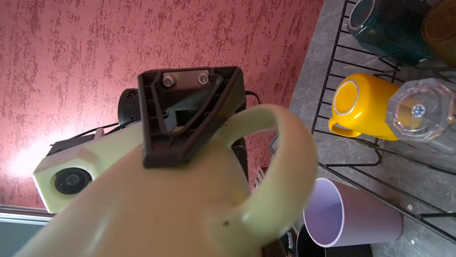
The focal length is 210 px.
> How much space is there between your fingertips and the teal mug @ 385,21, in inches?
12.2
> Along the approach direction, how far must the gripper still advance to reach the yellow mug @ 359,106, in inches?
7.8
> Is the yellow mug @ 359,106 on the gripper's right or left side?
right
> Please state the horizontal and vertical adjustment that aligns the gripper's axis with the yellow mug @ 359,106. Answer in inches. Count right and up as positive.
6.1, -1.0
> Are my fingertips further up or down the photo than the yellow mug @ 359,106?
down
